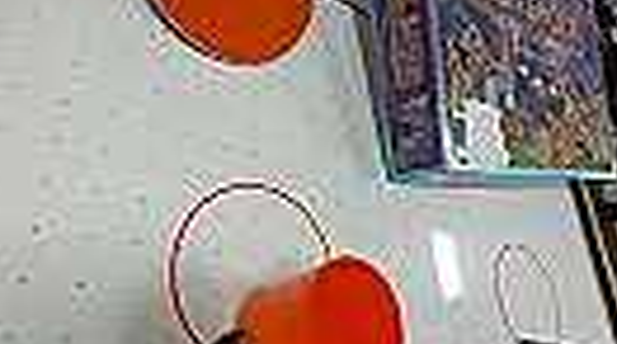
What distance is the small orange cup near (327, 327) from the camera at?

~25.6 cm

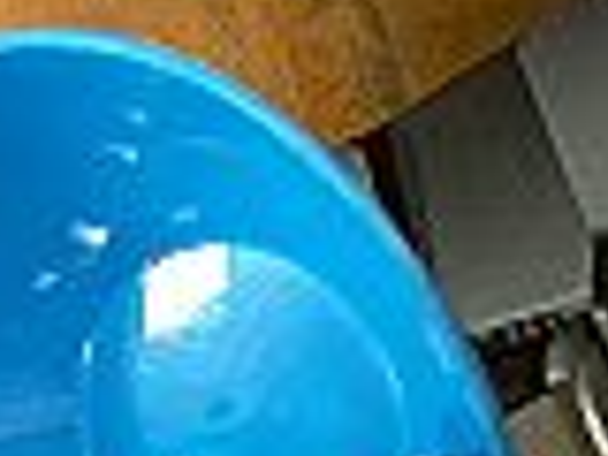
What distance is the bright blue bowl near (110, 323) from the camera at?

~18.9 cm

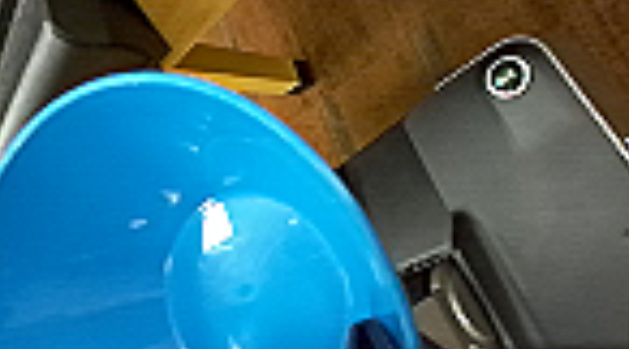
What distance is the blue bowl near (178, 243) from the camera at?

~19.5 cm

